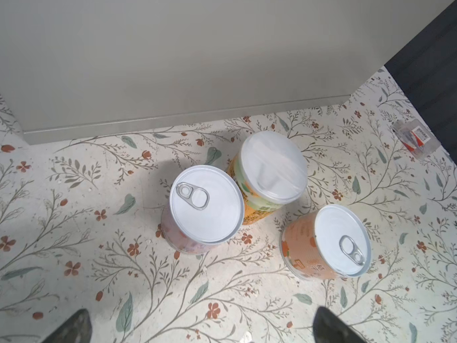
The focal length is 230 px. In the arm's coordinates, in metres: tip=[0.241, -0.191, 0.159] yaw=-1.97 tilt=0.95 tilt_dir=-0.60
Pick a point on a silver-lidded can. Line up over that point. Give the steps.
Silver-lidded can: pixel (202, 218)
Spot straight below the gripper: (157, 316)
Gap right in the picture ≈ 0.029 m
Gap up in the picture ≈ 0.076 m
Picture right, in the arm's axes = (cos(yaw), sin(yaw)) = (cos(-1.97), sin(-1.97)) = (-0.389, -0.921)
Picture up, in the arm's axes = (-sin(yaw), cos(yaw)) = (0.921, -0.389)
Move = gap right × picture right + gap up × picture up = 0.029 × (-0.389, -0.921) + 0.076 × (0.921, -0.389) = (0.059, -0.056) m
Target = tip + move = (0.241, -0.191) + (0.059, -0.056) = (0.300, -0.247) m
Length of the move = √(0.059² + (-0.056)²) = 0.081 m
Lined up before the move (within 0.02 m)? 0.081 ≥ 0.02, so no
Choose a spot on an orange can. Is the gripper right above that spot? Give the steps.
Orange can: pixel (326, 247)
Spot straight below the gripper: (157, 316)
Gap right in the picture ≈ 0.163 m
Gap up in the picture ≈ 0.059 m
Picture right, in the arm's axes = (cos(yaw), sin(yaw)) = (cos(-1.97), sin(-1.97)) = (-0.389, -0.921)
Picture up, in the arm's axes = (-sin(yaw), cos(yaw)) = (0.921, -0.389)
Move = gap right × picture right + gap up × picture up = 0.163 × (-0.389, -0.921) + 0.059 × (0.921, -0.389) = (-0.009, -0.173) m
Target = tip + move = (0.241, -0.191) + (-0.009, -0.173) = (0.232, -0.364) m
Length of the move = √((-0.009)² + (-0.173)²) = 0.173 m
Lined up (within 0.02 m)? 0.173 ≥ 0.02, so no
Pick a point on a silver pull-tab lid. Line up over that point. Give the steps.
Silver pull-tab lid: pixel (186, 190)
Spot straight below the gripper: (157, 316)
Gap right in the picture ≈ 0.013 m
Gap up in the picture ≈ 0.101 m
Picture right, in the arm's axes = (cos(yaw), sin(yaw)) = (cos(-1.97), sin(-1.97)) = (-0.389, -0.921)
Picture up, in the arm's axes = (-sin(yaw), cos(yaw)) = (0.921, -0.389)
Move = gap right × picture right + gap up × picture up = 0.013 × (-0.389, -0.921) + 0.101 × (0.921, -0.389) = (0.088, -0.051) m
Target = tip + move = (0.241, -0.191) + (0.088, -0.051) = (0.329, -0.242) m
Length of the move = √(0.088² + (-0.051)²) = 0.102 m
Lined up before the move (within 0.02 m)? 0.102 ≥ 0.02, so no
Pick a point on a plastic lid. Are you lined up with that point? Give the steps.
Plastic lid: pixel (272, 161)
Spot straight below the gripper: (157, 316)
Gap right in the picture ≈ 0.093 m
Gap up in the picture ≈ 0.127 m
Picture right, in the arm's axes = (cos(yaw), sin(yaw)) = (cos(-1.97), sin(-1.97)) = (-0.389, -0.921)
Picture up, in the arm's axes = (-sin(yaw), cos(yaw)) = (0.921, -0.389)
Move = gap right × picture right + gap up × picture up = 0.093 × (-0.389, -0.921) + 0.127 × (0.921, -0.389) = (0.081, -0.135) m
Target = tip + move = (0.241, -0.191) + (0.081, -0.135) = (0.322, -0.326) m
Length of the move = √(0.081² + (-0.135)²) = 0.157 m
Lined up (within 0.02 m)? 0.157 ≥ 0.02, so no
